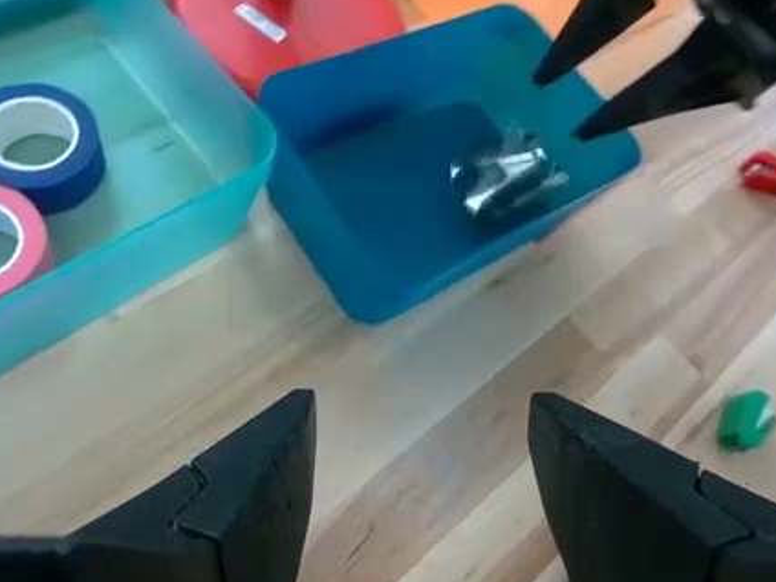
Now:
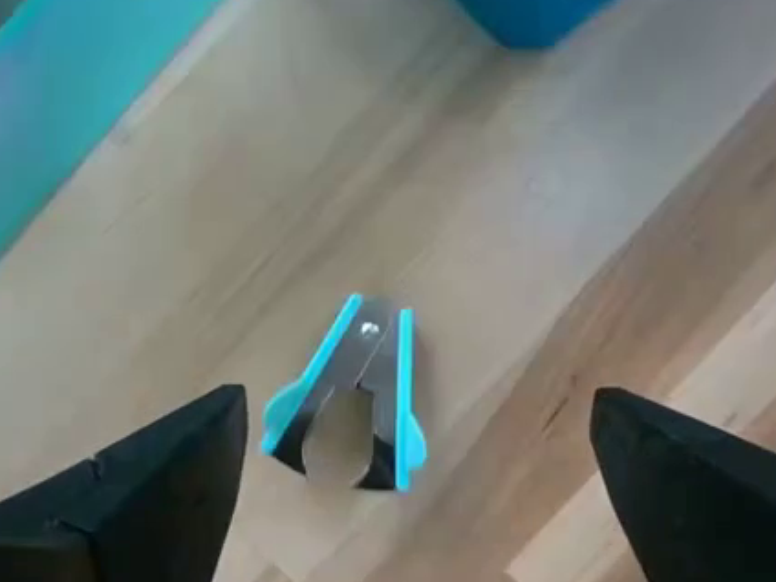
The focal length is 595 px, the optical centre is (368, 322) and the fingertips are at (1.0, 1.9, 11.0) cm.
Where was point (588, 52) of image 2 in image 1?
[401, 331]
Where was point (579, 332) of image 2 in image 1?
[376, 496]
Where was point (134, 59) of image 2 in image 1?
[140, 279]
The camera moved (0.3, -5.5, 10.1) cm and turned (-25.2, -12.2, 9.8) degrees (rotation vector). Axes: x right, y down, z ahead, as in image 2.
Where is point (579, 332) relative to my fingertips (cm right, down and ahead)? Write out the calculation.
In image 1: (376, 496)
Lens distortion: small
Corrected for the turn = (376, 496) rotated by (25.2, 12.2, -9.8) degrees = (512, 215)
Disparity in y = 215 - 332 = -117 px
Pixels from centre = 215 - 322 = -107 px
Depth = (focal length * move down - pixels from centre * move ahead) / disparity = (595 * (-5.5) - (-107) * 10.1) / (-117) = (-3272.5 - (-1080.7)) / (-117) = -2191.8 / (-117) = 18.7 cm
Right of the camera = (x - centre x) * depth / focal length = (579 - 368) * 18.7 / 595 = 6.6 cm
Down from the camera = (y - centre y) * depth / focal length = (332 - 322) * 18.7 / 595 = 0.3 cm
Offset = (right, down, depth) - fingertips = (6.6, 0.3, 18.7) - (1.0, 1.9, 11.0) = (5.6, -1.6, 7.7) cm
If I closed now, would that point be between the fingertips? no
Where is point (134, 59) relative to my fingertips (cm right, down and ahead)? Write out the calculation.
In image 1: (140, 279)
Lens distortion: small
Corrected for the turn = (140, 279) rotated by (25.2, 12.2, -9.8) degrees = (231, 34)
Disparity in x = 231 - 134 = 97 px
Pixels from centre = 231 - 368 = -137 px
Depth = (focal length * move right - pixels from centre * move ahead) / disparity = (595 * 0.3 - (-137) * 10.1) / 97 = (178.5 - (-1383.7)) / 97 = 1562.2 / 97 = 16.1 cm
Right of the camera = (x - centre x) * depth / focal length = (134 - 368) * 16.1 / 595 = -6.3 cm
Down from the camera = (y - centre y) * depth / focal length = (59 - 322) * 16.1 / 595 = -7.1 cm
Offset = (right, down, depth) - fingertips = (-6.3, -7.1, 16.1) - (1.0, 1.9, 11.0) = (-7.3, -9.0, 5.1) cm
If I closed now, would that point be between the fingertips? no
